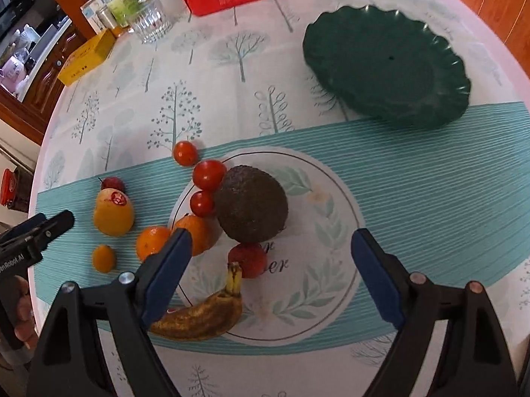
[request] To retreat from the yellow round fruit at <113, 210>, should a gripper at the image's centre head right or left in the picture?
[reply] right
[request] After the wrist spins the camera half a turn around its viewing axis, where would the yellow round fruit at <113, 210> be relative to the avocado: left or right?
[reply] right
